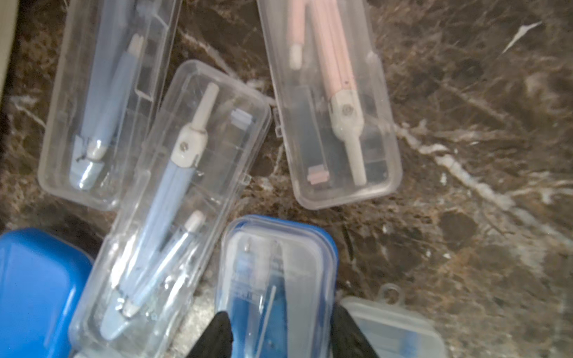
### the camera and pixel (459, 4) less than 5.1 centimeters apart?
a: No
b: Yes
a

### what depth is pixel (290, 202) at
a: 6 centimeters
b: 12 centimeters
b

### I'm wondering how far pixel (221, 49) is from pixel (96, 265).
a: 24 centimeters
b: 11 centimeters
b

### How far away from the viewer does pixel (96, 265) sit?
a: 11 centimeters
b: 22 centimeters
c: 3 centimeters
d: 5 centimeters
a

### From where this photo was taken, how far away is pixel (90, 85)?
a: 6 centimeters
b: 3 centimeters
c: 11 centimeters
c

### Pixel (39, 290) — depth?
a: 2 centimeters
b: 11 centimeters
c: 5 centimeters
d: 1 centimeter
b

